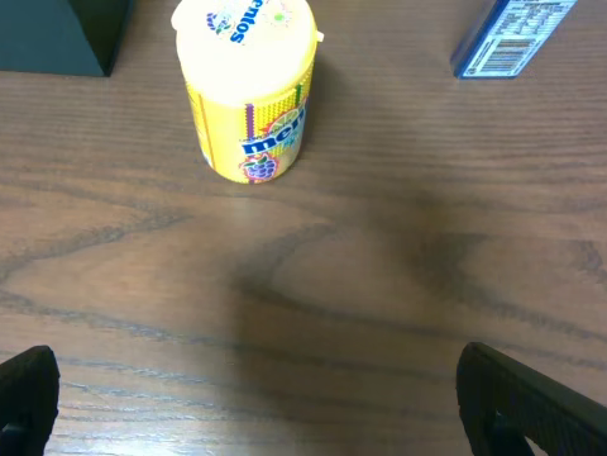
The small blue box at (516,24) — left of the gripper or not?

No.

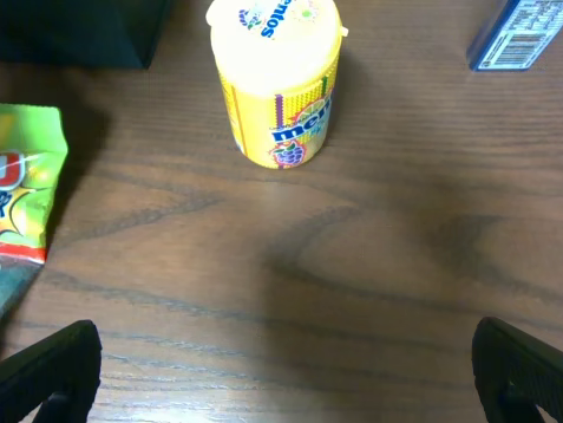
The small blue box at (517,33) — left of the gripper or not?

No.

